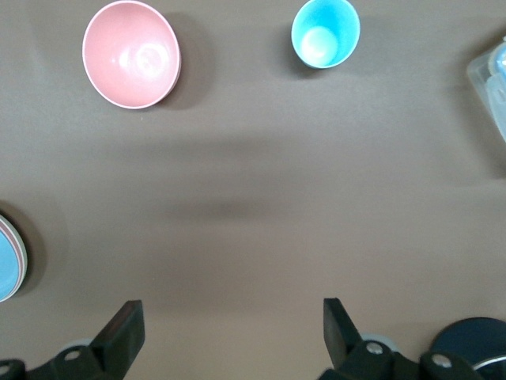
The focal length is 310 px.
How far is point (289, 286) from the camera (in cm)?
52.0
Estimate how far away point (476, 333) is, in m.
0.470
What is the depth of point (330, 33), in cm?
41.3
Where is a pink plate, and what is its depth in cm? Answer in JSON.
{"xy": [130, 47], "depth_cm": 44.1}
